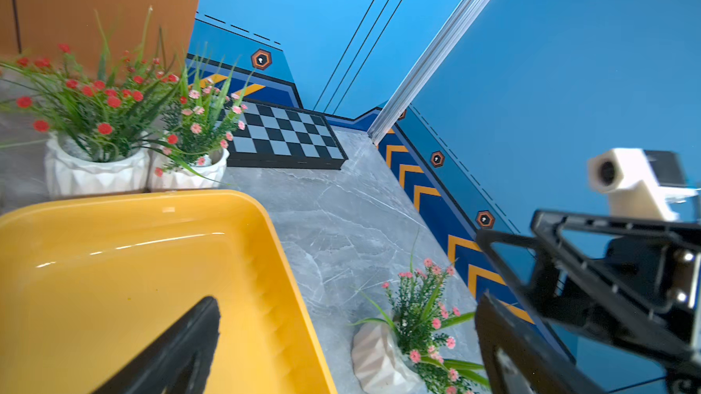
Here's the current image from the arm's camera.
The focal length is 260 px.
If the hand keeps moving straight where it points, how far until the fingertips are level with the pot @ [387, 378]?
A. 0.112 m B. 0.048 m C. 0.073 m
A.
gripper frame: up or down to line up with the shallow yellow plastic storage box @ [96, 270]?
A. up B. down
B.
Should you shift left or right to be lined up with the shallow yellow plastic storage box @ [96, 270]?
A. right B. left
B.
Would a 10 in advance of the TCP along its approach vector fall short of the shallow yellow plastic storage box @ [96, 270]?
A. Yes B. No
B.
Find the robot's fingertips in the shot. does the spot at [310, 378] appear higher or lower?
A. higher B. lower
B.
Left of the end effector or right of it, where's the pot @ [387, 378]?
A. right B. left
A.
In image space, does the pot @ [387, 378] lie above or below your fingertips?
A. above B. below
B.
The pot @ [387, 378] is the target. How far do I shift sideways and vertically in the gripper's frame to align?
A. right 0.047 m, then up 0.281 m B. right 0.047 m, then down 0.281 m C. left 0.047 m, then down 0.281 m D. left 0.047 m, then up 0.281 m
B.
